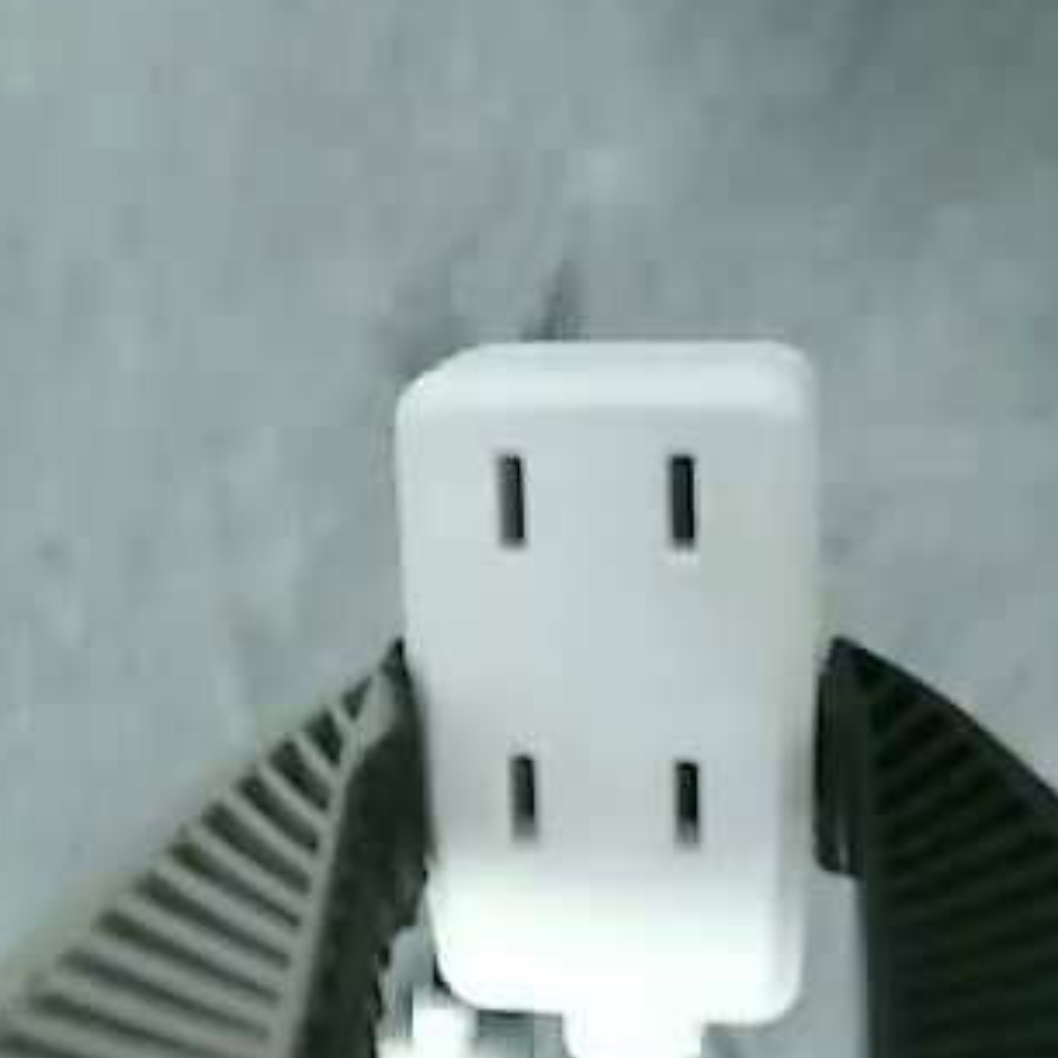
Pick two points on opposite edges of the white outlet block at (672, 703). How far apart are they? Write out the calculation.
Real size: about 3.0 cm
Edges: (423, 711), (811, 700)
Size in pixels = sqrt((811 - 423)^2 + (711 - 700)^2) = 388 px
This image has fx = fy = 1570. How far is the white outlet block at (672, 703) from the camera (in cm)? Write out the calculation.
Depth = focal length * real size / size in pixels = 1570 * 3.0 / 388 = 12.1 cm
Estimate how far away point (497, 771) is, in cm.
12.2
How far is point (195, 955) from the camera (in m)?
0.092
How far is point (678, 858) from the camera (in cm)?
12.2
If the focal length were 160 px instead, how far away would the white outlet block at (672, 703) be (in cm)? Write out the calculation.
Depth = focal length * real size / size in pixels = 160 * 3.0 / 388 = 1.2 cm
